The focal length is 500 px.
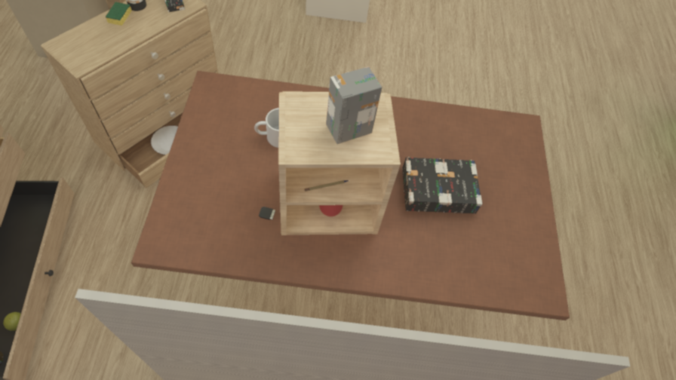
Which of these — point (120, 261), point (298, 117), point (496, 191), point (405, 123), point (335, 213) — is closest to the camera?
point (298, 117)

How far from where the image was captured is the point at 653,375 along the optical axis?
2107 mm

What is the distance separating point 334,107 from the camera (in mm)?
1095

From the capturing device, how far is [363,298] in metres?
2.183

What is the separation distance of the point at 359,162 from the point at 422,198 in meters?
0.381

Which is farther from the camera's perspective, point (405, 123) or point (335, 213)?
point (405, 123)

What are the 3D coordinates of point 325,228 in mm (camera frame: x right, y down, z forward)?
(-35, 111, 1430)

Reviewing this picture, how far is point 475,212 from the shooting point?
1.509 metres

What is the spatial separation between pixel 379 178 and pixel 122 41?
1311 mm

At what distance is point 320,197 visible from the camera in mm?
1285

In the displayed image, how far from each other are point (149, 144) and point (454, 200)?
5.478ft

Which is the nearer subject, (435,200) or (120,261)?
(435,200)

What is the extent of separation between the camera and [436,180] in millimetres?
1493

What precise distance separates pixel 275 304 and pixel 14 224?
1.207 m

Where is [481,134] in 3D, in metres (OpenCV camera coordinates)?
(0.481, -0.186, 1.678)

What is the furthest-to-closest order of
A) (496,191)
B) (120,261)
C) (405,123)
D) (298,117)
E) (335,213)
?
(120,261)
(405,123)
(496,191)
(335,213)
(298,117)

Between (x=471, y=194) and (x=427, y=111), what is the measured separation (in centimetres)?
37.9

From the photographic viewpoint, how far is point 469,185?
58.84 inches

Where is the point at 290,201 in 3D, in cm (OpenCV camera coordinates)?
(-11.9, 3.0, 127.1)

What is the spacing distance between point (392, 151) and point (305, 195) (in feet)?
0.858

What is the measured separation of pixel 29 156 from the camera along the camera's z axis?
242.1 centimetres

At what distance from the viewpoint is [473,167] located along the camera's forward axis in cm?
153.1
